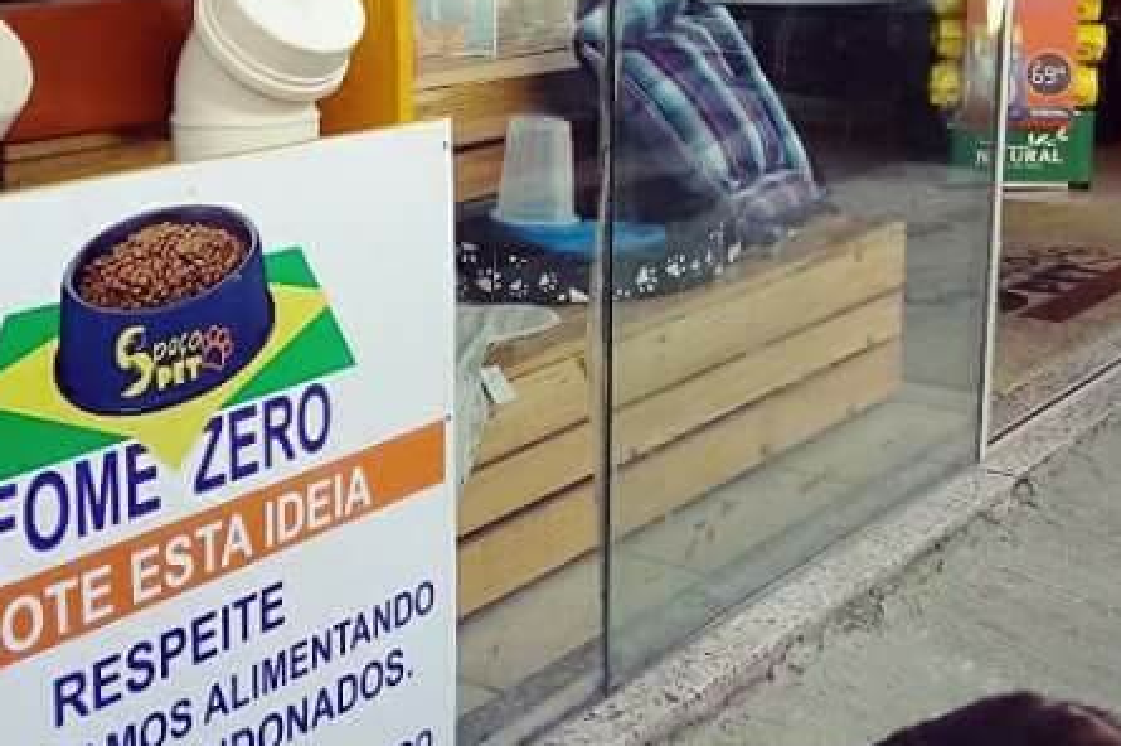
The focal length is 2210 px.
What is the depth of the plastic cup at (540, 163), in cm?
440.6
